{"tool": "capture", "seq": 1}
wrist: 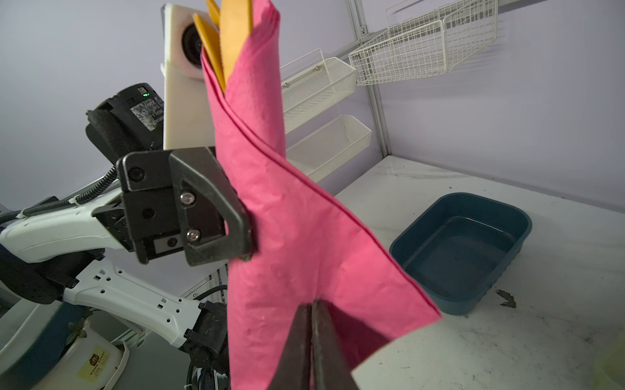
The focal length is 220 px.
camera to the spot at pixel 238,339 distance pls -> Estimated at 103 mm.
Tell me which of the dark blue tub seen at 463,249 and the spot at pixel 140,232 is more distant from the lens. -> The dark blue tub seen at 463,249 lies farther out.
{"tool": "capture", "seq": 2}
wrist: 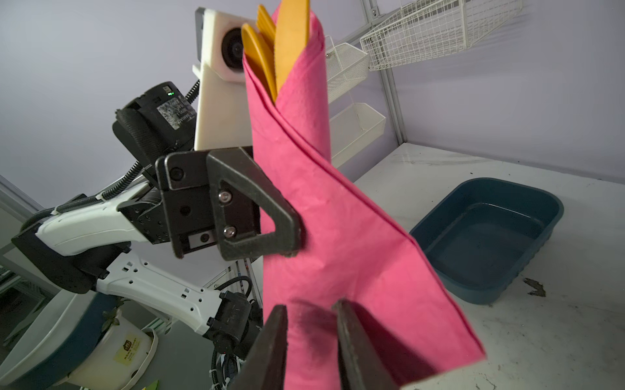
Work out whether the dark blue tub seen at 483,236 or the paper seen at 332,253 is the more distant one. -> I'd go with the dark blue tub.
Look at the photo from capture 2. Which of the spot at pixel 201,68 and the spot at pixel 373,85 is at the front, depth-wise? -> That would be the spot at pixel 201,68.
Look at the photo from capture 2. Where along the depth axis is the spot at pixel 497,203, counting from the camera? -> The depth is 470 mm.
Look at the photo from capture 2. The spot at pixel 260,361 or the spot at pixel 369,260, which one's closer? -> That's the spot at pixel 260,361.
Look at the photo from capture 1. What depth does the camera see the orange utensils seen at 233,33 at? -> It's about 76 mm away.
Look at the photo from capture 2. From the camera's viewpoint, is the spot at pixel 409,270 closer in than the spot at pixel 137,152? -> Yes.
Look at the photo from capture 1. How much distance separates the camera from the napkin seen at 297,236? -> 83 mm or so.
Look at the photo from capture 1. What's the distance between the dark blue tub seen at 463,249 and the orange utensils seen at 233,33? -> Estimated: 549 mm.
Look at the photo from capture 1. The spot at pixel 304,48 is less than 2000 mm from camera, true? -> Yes.
